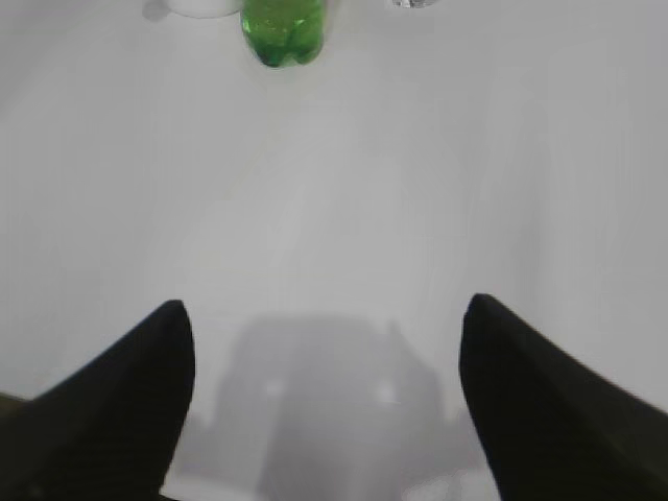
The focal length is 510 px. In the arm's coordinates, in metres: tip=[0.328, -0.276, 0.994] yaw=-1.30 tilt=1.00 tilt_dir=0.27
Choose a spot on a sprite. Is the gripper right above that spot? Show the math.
Sprite: at (279, 25)
Where the gripper would land: (327, 452)
Error right in the image: about -0.028 m
Error up in the image: about 0.254 m
Image right, in the arm's axes = (cos(yaw), sin(yaw)) = (cos(-1.30), sin(-1.30)) = (0.267, -0.964)
Image up, in the arm's axes = (-sin(yaw), cos(yaw)) = (0.964, 0.267)
Move = error right * image right + error up * image up = -0.028 * (0.267, -0.964) + 0.254 * (0.964, 0.267) = (0.237, 0.095) m
New position = tip + move = (0.328, -0.276) + (0.237, 0.095) = (0.565, -0.181) m
Distance to move = sqrt(0.237^2 + 0.095^2) = 0.255 m
Lined up (within 0.02 m)? 0.255 >= 0.02, so no
